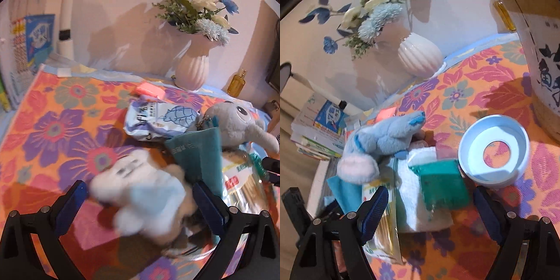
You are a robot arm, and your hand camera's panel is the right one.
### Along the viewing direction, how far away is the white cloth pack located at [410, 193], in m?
0.126m.

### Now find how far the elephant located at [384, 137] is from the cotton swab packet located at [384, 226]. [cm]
9.4cm.

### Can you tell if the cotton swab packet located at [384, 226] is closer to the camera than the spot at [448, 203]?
No.

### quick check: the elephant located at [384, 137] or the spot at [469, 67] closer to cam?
The elephant located at [384, 137].

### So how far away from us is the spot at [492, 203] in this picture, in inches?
2.9in.

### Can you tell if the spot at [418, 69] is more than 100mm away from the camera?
Yes.

